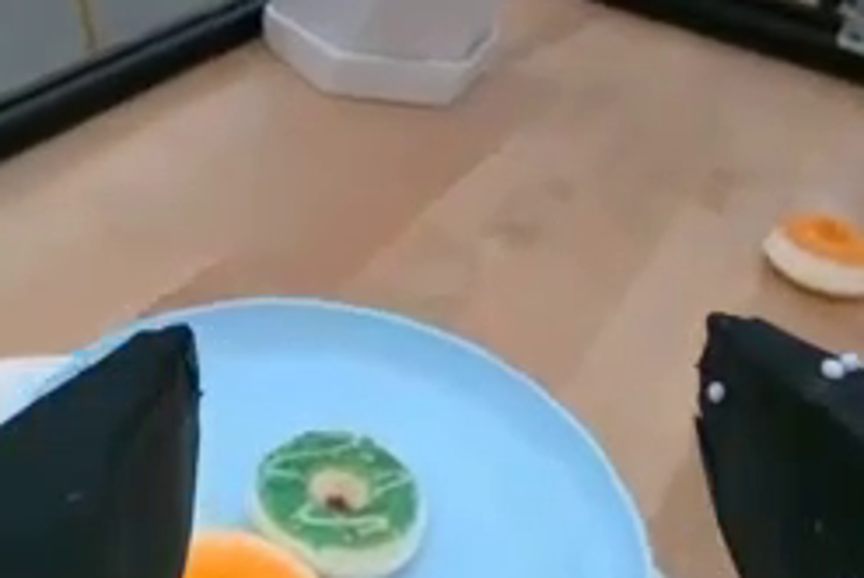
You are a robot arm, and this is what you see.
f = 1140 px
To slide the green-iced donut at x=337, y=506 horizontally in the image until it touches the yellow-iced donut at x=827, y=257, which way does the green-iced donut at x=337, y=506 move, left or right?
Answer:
Right.
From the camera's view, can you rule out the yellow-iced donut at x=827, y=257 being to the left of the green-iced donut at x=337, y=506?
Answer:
Yes.
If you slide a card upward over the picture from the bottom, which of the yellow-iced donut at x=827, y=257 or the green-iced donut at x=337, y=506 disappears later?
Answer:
The yellow-iced donut.
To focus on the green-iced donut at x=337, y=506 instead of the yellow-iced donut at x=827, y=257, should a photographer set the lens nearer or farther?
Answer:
Nearer.
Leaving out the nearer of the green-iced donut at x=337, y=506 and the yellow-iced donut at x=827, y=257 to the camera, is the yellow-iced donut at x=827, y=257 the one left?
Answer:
Yes.
